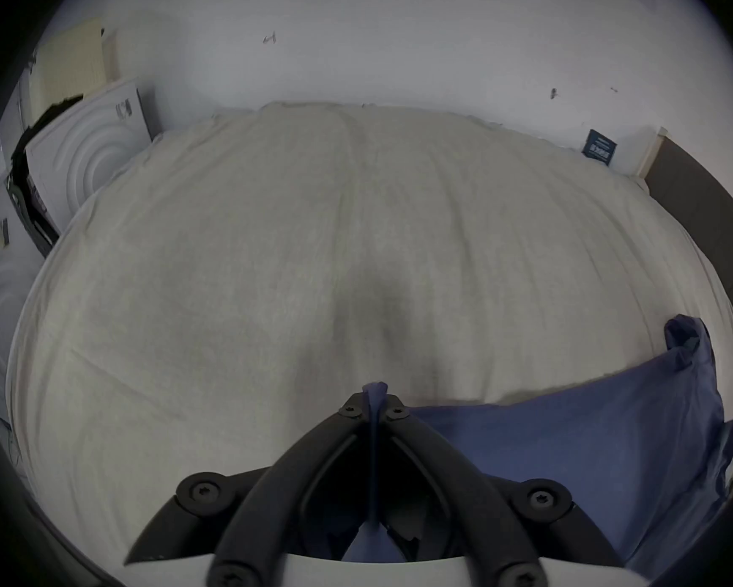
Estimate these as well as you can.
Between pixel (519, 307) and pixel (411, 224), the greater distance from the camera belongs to pixel (411, 224).
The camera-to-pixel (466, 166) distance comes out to 11 inches.
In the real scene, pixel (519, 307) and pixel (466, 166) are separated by 9 inches, point to point.
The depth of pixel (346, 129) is 15 inches.
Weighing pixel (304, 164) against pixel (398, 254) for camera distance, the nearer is pixel (398, 254).
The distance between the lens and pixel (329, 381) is 5 inches.
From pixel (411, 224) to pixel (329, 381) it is 6 inches.
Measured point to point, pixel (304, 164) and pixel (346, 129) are 7 inches apart.
